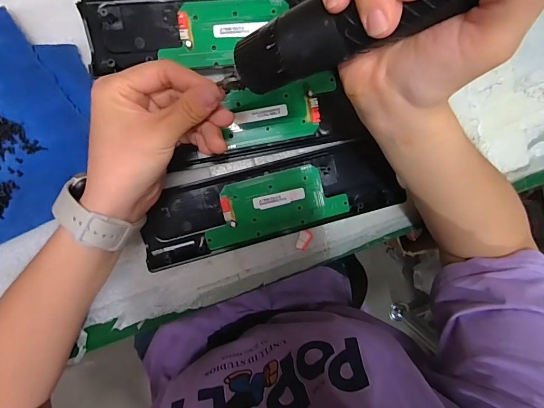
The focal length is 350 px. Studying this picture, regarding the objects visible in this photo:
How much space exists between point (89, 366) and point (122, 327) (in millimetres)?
937

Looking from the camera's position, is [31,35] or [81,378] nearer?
[31,35]

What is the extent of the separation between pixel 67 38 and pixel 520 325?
1.395ft

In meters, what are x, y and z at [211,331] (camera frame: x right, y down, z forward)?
(-0.073, 0.153, 0.419)

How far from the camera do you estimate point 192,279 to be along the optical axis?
33.7cm

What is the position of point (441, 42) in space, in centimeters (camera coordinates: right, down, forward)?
(7.4, -7.0, 15.2)

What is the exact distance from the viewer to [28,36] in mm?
288

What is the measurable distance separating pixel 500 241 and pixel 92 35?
1.240 ft

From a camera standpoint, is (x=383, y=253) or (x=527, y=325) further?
(x=383, y=253)

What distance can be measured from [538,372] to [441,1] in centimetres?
23.2

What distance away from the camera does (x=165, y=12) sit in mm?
301

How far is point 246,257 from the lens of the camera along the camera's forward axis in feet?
1.12

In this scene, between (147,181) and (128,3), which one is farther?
(128,3)

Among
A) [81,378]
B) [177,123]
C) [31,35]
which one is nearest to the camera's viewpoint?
[177,123]

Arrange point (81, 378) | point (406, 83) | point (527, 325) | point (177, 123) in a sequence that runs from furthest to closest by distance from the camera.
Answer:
point (81, 378) → point (527, 325) → point (177, 123) → point (406, 83)

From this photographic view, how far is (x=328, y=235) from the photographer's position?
0.35 m

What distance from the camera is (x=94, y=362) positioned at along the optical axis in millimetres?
1091

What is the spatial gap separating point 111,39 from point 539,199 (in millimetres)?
545

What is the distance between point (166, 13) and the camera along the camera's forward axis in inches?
11.84

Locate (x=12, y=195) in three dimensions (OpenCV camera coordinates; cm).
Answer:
(-22.3, -0.7, 30.0)

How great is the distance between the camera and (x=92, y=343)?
337 millimetres

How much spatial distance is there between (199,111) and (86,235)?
110 mm

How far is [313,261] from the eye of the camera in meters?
0.36
